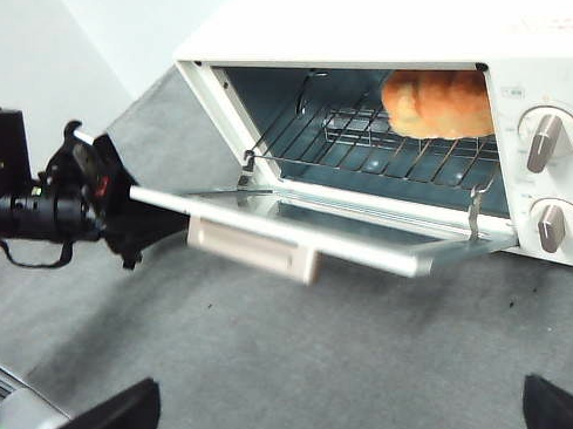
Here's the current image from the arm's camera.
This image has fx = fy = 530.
To center the oven near (449,15) on the gripper's axis, what sideways and vertical motion is required in meters? Round it. Just the number. Use signs: + is right and down.
=> (+0.07, -0.10)
what's the forward distance to the oven near (449,15) from the fingertips along the gripper's pointing direction
In meters, please. Round it. Just the number.
=> 0.26
